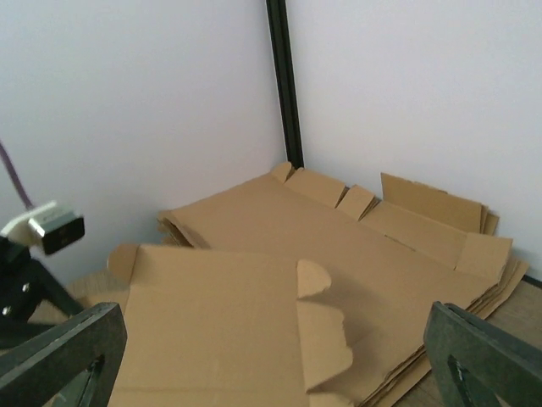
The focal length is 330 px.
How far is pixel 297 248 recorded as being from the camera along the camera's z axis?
55.2cm

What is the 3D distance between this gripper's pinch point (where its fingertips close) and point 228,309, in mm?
255

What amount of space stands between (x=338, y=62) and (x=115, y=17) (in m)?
0.39

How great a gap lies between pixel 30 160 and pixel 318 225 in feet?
1.66

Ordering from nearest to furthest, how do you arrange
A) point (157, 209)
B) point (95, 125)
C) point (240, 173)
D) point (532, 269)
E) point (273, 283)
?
point (273, 283), point (532, 269), point (95, 125), point (157, 209), point (240, 173)

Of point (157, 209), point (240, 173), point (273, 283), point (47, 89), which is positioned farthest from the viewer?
point (240, 173)

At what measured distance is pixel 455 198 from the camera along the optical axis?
0.47 meters

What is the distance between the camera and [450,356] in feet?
0.27

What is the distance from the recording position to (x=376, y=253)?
0.51 meters

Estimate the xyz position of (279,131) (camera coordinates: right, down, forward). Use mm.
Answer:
(25, -174, 802)

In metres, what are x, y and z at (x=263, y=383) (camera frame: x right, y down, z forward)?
(-0.005, 0.162, 0.296)

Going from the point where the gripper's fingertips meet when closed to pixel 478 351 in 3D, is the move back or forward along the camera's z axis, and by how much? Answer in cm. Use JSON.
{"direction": "back", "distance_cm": 2.3}

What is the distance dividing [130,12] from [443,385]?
66.0 cm

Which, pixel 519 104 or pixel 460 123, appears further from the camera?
pixel 460 123

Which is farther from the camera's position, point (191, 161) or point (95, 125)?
point (191, 161)

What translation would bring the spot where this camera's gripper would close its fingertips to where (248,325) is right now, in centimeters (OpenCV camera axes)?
(-2.2, 8.7, 23.4)

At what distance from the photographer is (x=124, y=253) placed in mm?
342

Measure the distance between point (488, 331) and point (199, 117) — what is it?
67.2 centimetres

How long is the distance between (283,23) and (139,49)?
0.29 metres

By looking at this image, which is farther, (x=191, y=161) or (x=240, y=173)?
(x=240, y=173)

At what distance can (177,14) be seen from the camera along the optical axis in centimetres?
59.4

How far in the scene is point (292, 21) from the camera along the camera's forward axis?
664mm

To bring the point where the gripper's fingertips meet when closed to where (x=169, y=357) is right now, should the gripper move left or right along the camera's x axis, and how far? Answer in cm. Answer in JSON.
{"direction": "left", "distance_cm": 9.1}

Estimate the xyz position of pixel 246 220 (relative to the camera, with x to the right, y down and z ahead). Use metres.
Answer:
(-0.044, 0.033, 0.654)

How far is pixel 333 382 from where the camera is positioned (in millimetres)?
321

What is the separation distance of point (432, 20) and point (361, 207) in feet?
1.00

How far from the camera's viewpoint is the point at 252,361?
0.31 m
